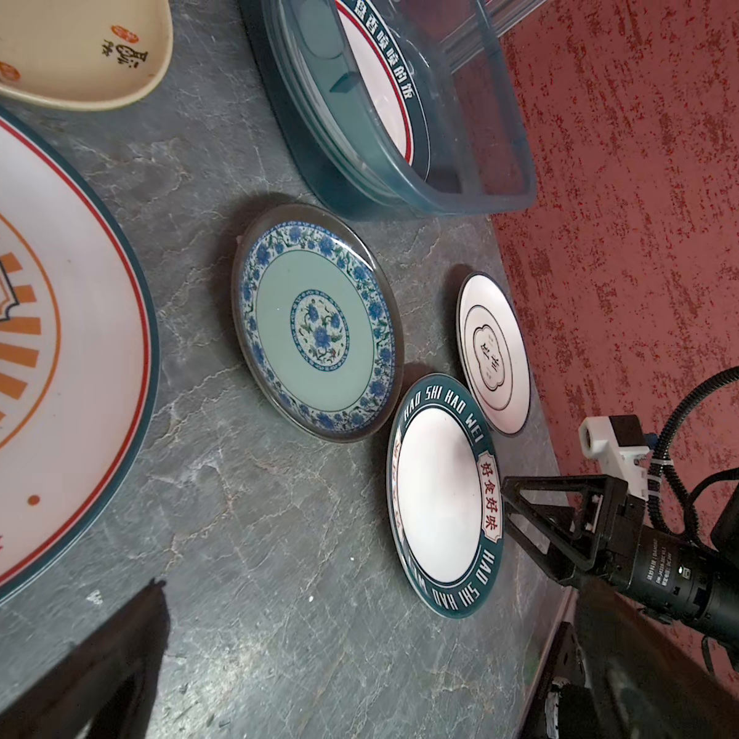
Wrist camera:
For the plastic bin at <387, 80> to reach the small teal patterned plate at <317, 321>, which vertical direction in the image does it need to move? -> down
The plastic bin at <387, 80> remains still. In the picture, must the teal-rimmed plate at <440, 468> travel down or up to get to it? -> up
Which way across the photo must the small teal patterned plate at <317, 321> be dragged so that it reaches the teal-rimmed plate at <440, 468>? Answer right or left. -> right
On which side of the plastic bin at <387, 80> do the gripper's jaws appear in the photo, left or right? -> left
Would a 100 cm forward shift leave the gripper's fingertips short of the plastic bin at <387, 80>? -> no
